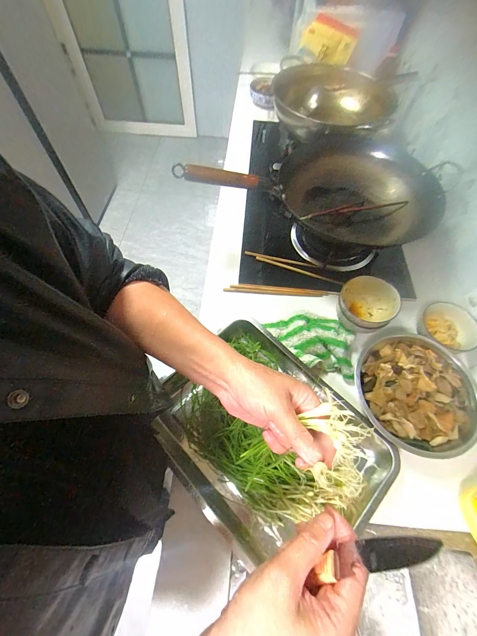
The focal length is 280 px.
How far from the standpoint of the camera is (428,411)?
0.494 metres

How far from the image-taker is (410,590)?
543 mm

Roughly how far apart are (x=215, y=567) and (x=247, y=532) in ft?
0.206

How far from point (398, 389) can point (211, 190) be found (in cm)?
179.5

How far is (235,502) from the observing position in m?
0.460

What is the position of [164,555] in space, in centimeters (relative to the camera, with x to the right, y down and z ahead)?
(-11.1, 35.9, 41.8)

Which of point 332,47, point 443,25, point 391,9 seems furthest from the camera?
point 332,47

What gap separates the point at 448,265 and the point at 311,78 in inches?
32.31

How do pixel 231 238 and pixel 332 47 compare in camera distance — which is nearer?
pixel 231 238

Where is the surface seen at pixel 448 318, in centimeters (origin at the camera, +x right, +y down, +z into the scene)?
(45.2, 0.1, 59.4)

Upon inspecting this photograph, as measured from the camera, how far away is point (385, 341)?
558mm

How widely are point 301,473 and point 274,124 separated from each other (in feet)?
3.784

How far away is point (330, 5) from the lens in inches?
39.49

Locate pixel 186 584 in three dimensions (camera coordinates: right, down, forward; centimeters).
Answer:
(-7.5, 38.7, 40.1)

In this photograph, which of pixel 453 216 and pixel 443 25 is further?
pixel 443 25

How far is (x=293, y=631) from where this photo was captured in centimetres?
17.7

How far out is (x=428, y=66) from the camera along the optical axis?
0.804 meters

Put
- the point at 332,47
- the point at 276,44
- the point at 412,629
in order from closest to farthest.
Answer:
the point at 412,629 → the point at 332,47 → the point at 276,44

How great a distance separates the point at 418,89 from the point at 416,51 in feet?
0.434

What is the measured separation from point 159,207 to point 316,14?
1473mm

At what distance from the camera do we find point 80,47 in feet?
6.245

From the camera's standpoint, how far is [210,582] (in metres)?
0.403

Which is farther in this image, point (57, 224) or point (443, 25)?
point (443, 25)
